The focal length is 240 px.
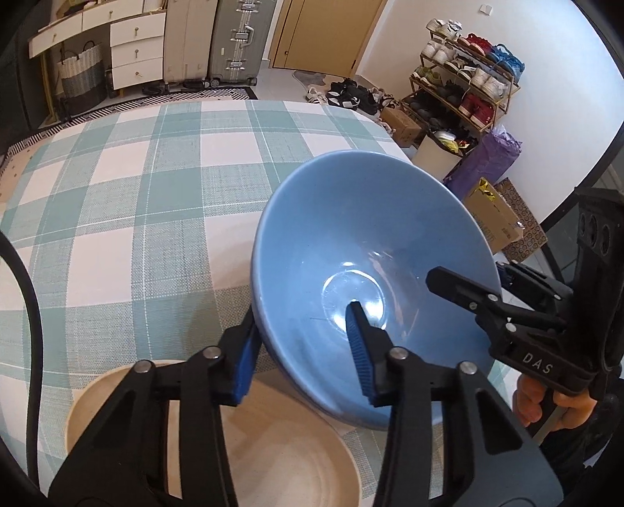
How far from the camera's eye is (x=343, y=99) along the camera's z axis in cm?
145.5

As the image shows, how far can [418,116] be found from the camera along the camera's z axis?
4.637 ft

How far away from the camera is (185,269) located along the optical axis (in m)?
0.173

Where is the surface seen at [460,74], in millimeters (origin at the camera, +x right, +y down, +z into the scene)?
(1035, -1129, 1034)

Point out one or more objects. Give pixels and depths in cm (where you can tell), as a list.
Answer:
- checked tablecloth [137, 176]: 20.3 cm
- shoe rack [468, 78]: 99.9 cm
- blue bowl [351, 218]: 17.0 cm
- black cable [31, 312]
- cream plate [273, 449]

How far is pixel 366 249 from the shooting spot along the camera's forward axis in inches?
7.15

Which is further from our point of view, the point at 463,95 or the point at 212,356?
the point at 463,95

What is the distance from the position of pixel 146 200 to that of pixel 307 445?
0.804 ft

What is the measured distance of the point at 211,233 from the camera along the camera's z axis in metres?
0.197

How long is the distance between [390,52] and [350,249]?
2623 mm

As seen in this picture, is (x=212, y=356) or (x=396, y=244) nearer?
(x=212, y=356)

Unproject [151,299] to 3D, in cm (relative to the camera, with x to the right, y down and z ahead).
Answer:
(-11.7, 4.3, 15.1)

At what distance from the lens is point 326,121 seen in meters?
0.366

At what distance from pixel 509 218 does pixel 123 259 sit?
139.2 cm

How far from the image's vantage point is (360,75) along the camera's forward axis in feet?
7.153

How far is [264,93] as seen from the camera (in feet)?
4.488

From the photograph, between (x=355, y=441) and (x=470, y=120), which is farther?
(x=470, y=120)

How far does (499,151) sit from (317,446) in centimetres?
161.6
